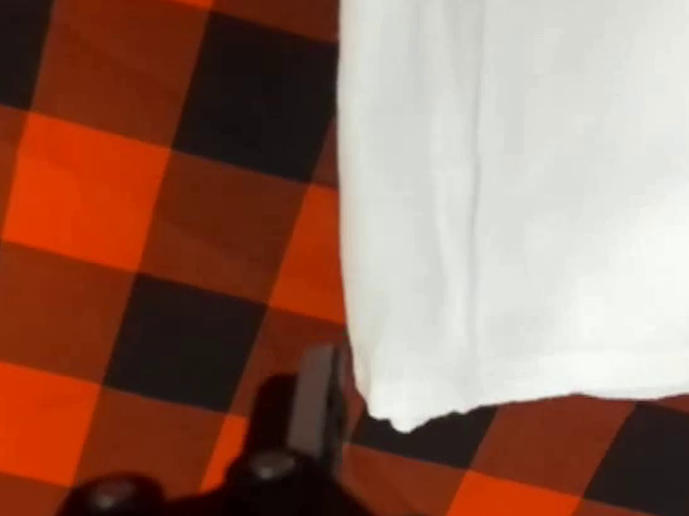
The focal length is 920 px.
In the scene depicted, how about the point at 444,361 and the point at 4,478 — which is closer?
the point at 444,361

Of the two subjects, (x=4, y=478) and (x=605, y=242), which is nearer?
(x=605, y=242)

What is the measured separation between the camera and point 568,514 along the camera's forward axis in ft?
1.016

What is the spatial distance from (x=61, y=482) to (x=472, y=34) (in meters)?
0.198

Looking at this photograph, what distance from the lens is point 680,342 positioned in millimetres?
276

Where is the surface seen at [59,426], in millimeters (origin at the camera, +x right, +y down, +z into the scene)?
(-93, 55, 304)

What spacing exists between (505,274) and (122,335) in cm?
12.0

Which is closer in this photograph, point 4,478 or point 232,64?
point 232,64

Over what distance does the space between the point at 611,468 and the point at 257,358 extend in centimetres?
12.4

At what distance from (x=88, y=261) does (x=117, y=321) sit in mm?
21

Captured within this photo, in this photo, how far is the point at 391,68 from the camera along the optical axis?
245 millimetres

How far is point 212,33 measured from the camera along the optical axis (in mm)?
260

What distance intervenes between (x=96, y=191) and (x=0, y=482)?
0.110 m

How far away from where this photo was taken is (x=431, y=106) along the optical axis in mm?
250

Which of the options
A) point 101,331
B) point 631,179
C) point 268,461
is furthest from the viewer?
point 101,331

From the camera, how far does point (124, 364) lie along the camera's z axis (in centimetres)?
29.6

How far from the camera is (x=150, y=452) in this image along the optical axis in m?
0.307

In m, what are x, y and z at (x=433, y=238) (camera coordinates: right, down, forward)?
(0.026, -0.005, 0.263)

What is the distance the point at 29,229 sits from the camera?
11.06 inches

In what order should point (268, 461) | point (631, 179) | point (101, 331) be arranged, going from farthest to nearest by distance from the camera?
1. point (101, 331)
2. point (631, 179)
3. point (268, 461)

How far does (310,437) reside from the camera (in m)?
0.127

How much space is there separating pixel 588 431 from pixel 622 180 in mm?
88

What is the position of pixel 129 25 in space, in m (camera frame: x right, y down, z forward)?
(-0.059, -0.064, 0.260)
